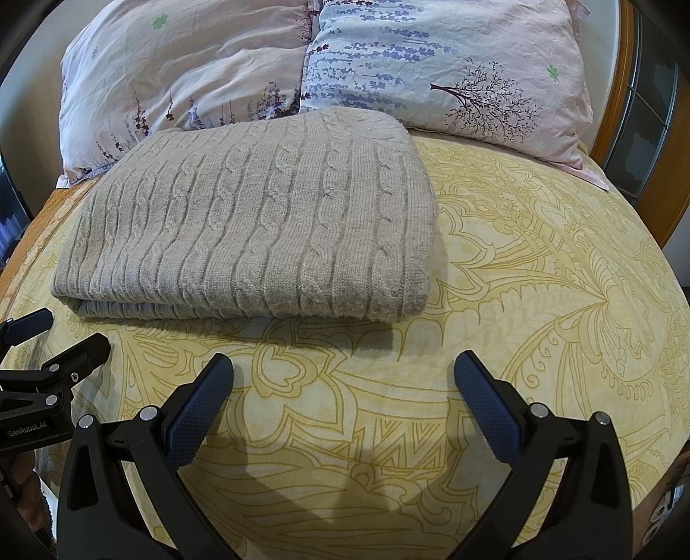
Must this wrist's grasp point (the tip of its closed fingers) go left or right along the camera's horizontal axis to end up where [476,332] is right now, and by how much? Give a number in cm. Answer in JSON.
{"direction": "right", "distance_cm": 6.6}

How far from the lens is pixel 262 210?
12.2 centimetres

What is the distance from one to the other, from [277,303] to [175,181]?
9.9 centimetres

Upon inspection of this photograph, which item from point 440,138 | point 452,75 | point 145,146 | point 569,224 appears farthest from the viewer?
point 440,138

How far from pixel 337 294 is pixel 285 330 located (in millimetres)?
42

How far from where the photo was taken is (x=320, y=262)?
10.1 centimetres

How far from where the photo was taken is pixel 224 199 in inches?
4.81

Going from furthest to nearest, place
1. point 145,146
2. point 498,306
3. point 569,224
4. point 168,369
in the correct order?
point 569,224 → point 145,146 → point 498,306 → point 168,369

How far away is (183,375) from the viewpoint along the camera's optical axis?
10.7 cm

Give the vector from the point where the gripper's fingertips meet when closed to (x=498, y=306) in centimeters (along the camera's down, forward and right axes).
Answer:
(-2.2, 0.1, 8.5)

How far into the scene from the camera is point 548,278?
0.14m

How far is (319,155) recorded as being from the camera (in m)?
0.14

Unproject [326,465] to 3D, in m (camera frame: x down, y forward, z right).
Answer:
(0.073, 0.086, -0.007)

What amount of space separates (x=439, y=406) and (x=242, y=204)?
132 mm

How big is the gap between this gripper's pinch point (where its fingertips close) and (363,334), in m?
0.01

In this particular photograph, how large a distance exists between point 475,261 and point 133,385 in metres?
0.21

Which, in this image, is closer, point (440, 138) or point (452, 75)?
point (452, 75)

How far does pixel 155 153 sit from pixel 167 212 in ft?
0.28

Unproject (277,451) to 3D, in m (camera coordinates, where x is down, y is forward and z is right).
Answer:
(0.069, 0.089, -0.027)

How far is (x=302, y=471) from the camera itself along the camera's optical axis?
0.08m

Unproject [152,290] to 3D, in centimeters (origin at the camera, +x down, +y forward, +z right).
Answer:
(0.5, 10.3, -9.2)

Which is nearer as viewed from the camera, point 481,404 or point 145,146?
point 481,404

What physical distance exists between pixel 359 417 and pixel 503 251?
139 mm

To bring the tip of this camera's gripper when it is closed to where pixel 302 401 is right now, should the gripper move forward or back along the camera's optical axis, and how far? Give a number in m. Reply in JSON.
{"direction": "back", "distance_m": 0.027}

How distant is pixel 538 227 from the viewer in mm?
175

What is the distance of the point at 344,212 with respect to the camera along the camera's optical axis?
0.383 ft

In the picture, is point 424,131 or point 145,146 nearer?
point 145,146
